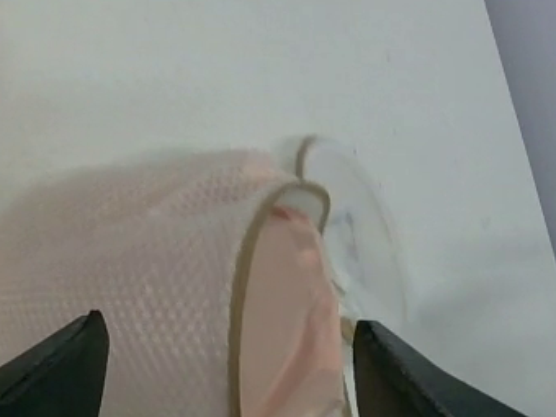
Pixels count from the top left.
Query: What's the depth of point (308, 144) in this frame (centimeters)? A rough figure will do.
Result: 48 cm
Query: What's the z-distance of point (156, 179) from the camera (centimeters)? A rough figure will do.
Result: 29 cm
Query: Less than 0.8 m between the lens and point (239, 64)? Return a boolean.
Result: True
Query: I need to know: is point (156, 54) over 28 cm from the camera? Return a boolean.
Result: True
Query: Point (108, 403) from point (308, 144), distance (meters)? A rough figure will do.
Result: 0.29 m
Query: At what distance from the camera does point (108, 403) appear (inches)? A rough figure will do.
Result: 9 in
